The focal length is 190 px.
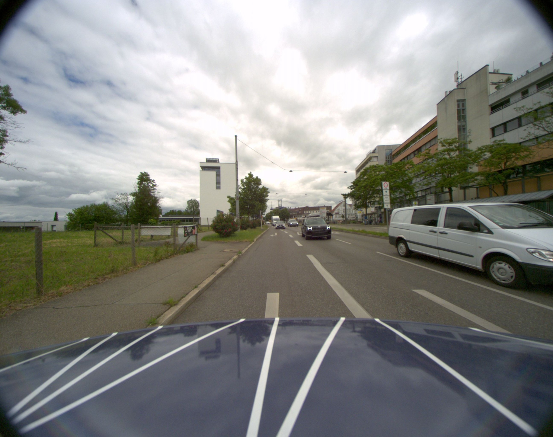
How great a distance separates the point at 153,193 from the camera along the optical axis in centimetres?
5418

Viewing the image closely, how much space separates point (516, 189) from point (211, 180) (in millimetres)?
75627

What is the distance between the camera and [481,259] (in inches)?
173

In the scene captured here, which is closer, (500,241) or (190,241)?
(500,241)

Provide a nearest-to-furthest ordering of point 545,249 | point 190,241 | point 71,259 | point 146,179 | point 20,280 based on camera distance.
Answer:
point 545,249 → point 20,280 → point 71,259 → point 190,241 → point 146,179

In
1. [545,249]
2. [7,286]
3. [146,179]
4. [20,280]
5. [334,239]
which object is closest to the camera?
[545,249]

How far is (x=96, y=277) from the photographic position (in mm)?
5059

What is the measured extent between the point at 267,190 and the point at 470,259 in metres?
27.0

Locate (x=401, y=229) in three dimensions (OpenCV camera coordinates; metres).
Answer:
(4.58, 0.31, 7.17)

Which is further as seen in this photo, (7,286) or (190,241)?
(190,241)

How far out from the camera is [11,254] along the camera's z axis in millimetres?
8064

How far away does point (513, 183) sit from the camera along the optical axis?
88.2 feet

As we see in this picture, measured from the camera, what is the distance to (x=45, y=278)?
16.5ft

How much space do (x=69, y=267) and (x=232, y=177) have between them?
72.2m

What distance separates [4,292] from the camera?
4.21m

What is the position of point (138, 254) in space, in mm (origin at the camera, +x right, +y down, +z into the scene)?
(-6090, 1493, 8521)

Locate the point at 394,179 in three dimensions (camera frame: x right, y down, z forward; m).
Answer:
(21.59, -7.62, 35.82)

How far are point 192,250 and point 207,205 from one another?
224 feet

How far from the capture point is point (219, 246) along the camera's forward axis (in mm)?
12201

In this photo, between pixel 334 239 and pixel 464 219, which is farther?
pixel 334 239

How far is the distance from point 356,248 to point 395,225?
9.63ft

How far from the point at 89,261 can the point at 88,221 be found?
40814 mm

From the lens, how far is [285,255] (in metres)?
9.08
